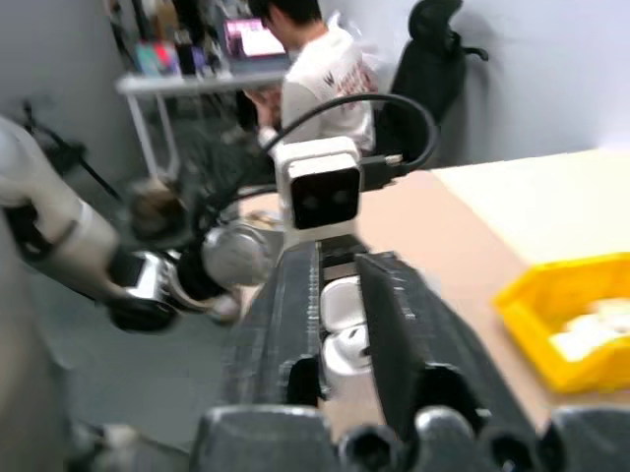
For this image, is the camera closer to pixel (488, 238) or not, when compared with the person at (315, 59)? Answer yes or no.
yes
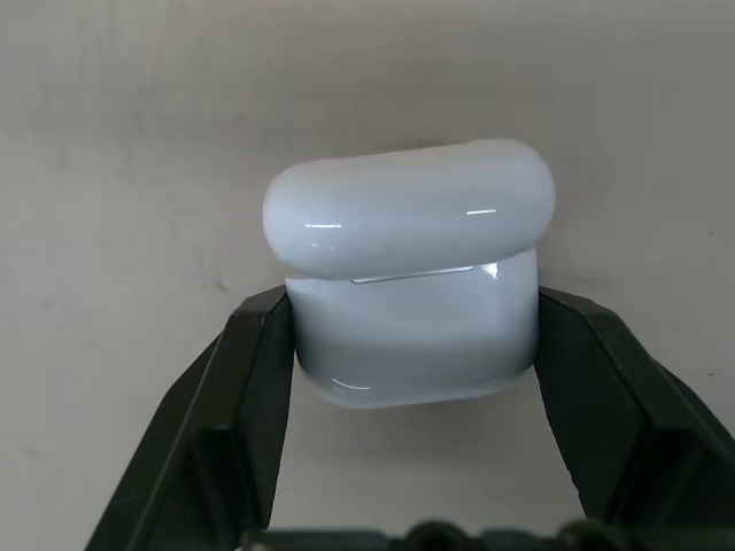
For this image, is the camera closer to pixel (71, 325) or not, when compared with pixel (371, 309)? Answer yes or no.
no
